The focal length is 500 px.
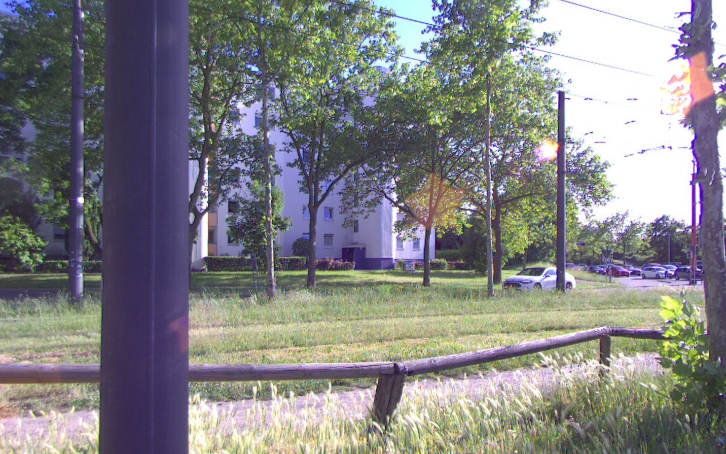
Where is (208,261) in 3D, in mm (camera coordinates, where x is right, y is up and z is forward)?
(-12527, -2706, 39925)

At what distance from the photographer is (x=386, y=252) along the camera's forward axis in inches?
2060

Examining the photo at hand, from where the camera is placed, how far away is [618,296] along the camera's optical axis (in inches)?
710

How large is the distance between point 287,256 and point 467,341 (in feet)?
121

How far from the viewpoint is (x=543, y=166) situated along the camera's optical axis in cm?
3560

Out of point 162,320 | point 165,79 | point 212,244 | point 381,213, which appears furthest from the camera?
point 381,213

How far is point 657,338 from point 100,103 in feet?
16.2

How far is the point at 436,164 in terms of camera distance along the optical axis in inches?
1372

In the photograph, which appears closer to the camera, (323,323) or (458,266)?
(323,323)

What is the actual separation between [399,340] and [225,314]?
15.6ft

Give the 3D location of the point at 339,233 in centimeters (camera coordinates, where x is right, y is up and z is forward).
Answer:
(-249, -70, 5397)

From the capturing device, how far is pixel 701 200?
4492 millimetres

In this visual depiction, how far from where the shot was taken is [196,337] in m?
7.59

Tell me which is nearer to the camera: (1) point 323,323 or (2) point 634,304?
(1) point 323,323

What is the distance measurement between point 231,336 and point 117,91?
6812mm

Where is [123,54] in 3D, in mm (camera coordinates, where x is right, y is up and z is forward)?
(-871, 601, 1814)

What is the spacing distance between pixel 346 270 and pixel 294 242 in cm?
992

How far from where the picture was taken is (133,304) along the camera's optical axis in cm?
1047

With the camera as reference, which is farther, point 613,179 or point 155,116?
point 613,179

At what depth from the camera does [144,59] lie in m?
1.83

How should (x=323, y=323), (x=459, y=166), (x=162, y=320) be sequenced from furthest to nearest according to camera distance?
(x=459, y=166) → (x=162, y=320) → (x=323, y=323)

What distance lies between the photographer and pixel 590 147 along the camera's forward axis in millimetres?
32539

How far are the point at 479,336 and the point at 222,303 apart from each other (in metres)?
6.13
